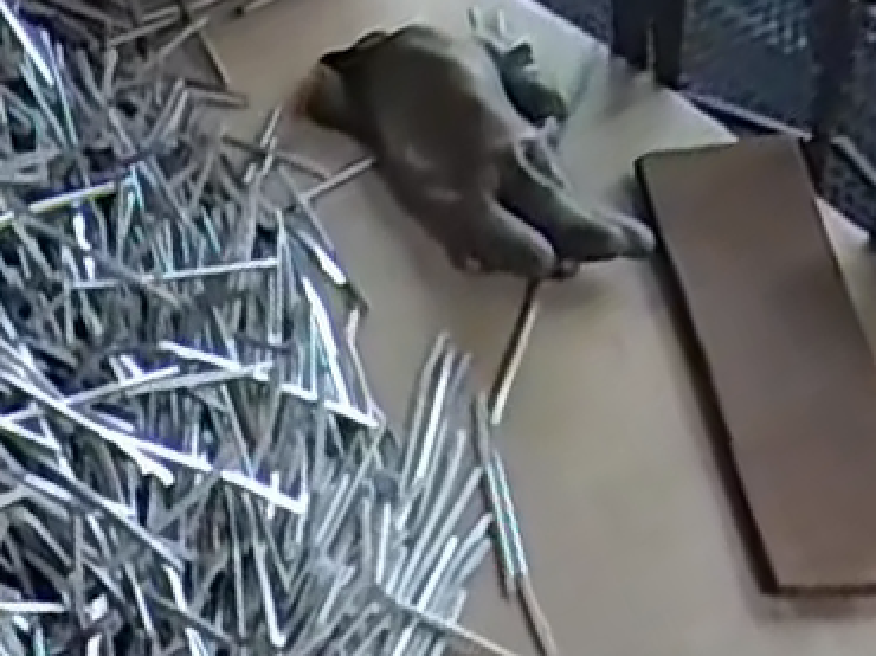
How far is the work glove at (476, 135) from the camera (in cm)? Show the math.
Edges: (368, 34), (600, 261)
True span: about 16.5 cm
Span in the image = sqrt((600 - 368)^2 + (261 - 34)^2) = 325 px
Focal length: about 1460 px
Distance = focal length * true span / span in the image = 1460 * 16.5 / 325 = 74.1 cm
